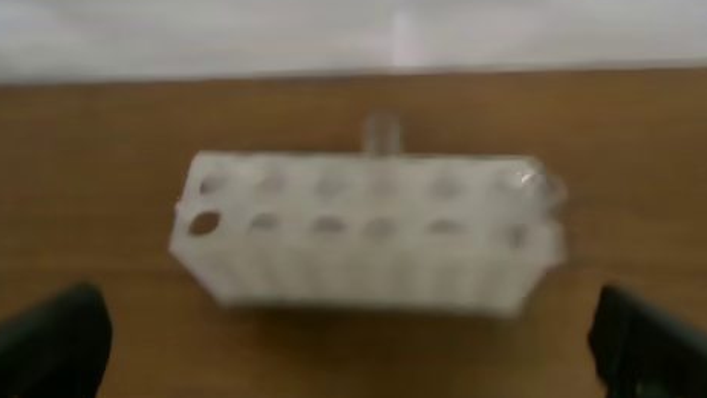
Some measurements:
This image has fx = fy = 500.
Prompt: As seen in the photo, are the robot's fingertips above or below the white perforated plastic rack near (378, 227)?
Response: Below.

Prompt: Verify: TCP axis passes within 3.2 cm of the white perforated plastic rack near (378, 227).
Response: No.

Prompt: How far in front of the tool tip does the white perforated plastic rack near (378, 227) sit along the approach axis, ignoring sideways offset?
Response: 113 mm.

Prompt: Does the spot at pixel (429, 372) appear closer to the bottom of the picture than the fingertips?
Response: Yes.

